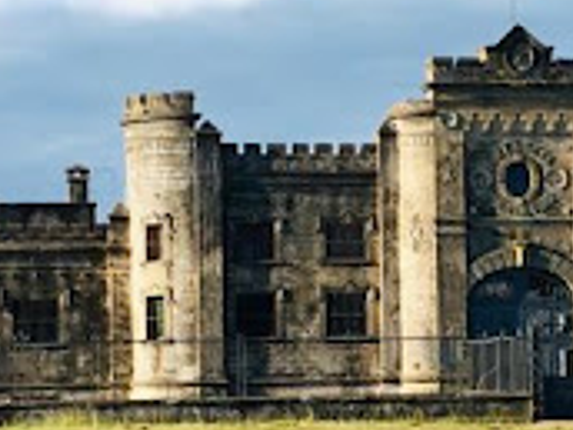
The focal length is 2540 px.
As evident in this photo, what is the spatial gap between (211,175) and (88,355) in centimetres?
507

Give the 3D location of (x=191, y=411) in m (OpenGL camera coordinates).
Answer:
(-1.64, -3.41, -44.23)

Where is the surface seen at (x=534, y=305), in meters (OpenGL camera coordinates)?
(5.53, -2.00, -56.39)

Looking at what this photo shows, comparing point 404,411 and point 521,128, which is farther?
point 521,128

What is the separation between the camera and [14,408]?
4344 cm

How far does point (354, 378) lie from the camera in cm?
5725

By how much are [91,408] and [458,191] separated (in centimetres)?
1454

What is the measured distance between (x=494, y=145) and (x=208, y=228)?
262 inches

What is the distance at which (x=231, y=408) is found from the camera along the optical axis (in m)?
44.4

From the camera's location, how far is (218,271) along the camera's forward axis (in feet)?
187

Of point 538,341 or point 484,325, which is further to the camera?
point 484,325

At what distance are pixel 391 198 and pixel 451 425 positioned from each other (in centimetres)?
1622

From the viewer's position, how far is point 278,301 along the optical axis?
57.5 m

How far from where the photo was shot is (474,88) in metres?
56.2

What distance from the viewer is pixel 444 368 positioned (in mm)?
55212

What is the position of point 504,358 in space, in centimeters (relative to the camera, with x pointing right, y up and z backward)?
(447, -294, -5194)

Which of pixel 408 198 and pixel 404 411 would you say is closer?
pixel 404 411

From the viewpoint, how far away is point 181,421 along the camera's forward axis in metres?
43.9

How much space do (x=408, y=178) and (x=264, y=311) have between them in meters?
4.46

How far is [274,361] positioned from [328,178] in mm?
4328

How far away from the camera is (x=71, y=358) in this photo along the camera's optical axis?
2282 inches
